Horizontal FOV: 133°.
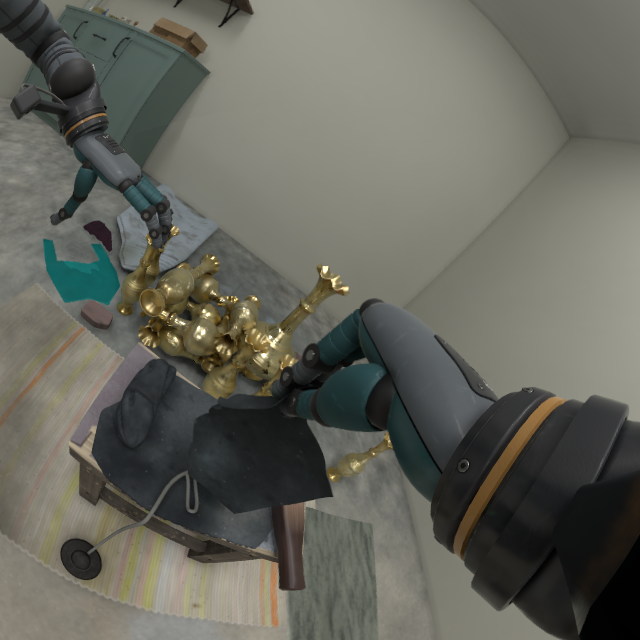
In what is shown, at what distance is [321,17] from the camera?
0.959 m

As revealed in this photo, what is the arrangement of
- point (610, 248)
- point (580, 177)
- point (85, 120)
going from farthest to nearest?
point (580, 177) > point (610, 248) > point (85, 120)

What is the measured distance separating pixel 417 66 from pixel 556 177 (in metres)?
1.237

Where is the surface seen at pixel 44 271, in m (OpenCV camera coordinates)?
(-0.825, -0.145, 0.516)

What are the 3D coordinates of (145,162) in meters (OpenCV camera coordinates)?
(-1.187, -1.072, 1.389)

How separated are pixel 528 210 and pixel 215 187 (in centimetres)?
210.5

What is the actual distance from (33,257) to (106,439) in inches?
30.29

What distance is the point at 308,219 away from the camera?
1.677m

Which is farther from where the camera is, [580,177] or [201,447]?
[580,177]

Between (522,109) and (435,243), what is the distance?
1.354m

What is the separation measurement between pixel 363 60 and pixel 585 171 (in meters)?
1.642

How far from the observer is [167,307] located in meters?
0.738

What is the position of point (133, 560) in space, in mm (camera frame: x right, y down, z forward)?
(-351, 453, 286)

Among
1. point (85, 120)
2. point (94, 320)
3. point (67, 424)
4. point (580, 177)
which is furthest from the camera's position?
point (580, 177)

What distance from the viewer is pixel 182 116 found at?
1.266 meters

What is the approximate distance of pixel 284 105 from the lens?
1296mm

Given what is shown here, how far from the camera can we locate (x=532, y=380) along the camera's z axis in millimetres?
900

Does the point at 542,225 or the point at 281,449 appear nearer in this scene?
the point at 281,449

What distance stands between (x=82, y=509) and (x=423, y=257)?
2.095 m

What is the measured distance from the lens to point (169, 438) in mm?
290

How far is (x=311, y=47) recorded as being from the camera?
108.8 centimetres

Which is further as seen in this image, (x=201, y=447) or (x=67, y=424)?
(x=67, y=424)

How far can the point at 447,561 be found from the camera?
68.3 cm
